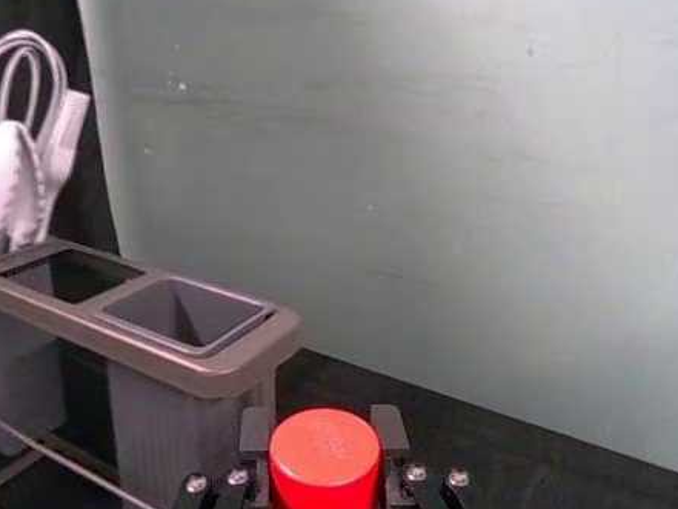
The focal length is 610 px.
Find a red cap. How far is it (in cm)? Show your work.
Position in the image: (326, 451)
Endpoints: (272, 481), (377, 481)
Apparent span = 377 - 272 = 105 px
Actual span ≈ 2.4 cm
Depth = focal length × actual span / apparent span = 610 × 2.4 / 105 = 13.9 cm
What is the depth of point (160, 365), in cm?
23.1
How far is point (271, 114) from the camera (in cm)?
85.5
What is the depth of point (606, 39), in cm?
61.0
